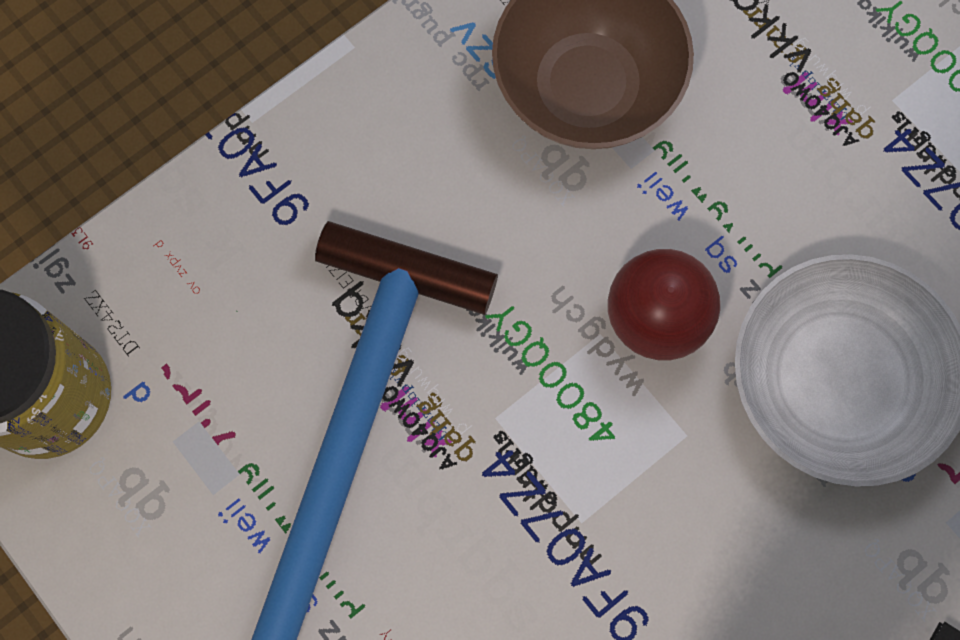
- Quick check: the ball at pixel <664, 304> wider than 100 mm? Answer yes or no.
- No
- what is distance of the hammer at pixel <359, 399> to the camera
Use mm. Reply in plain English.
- The distance between the lens and the hammer at pixel <359, 399> is 800 mm.
